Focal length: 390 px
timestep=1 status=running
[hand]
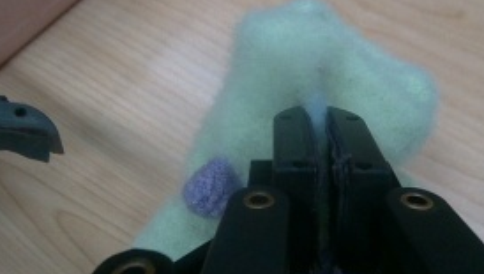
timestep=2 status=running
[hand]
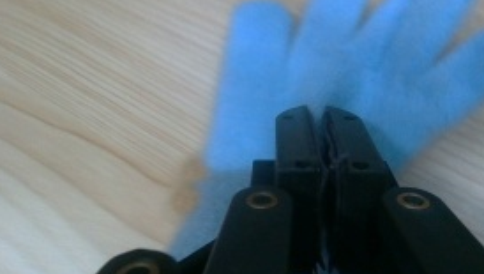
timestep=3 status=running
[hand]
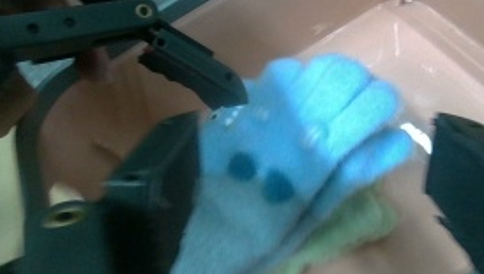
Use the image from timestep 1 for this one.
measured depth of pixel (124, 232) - 18.1 cm
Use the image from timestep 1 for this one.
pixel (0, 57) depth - 21.5 cm
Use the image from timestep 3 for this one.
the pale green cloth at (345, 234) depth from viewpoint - 17.4 cm
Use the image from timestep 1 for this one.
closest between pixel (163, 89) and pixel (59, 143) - pixel (59, 143)
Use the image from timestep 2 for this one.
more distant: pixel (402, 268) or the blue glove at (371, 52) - the blue glove at (371, 52)
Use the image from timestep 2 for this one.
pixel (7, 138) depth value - 14.2 cm
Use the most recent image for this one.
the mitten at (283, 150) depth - 16.5 cm
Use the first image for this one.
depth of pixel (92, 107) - 20.8 cm
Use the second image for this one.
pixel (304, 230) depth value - 7.9 cm
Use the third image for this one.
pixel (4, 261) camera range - 26.7 cm
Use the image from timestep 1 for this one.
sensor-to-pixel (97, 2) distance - 23.8 cm
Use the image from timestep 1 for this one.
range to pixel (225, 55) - 21.9 cm
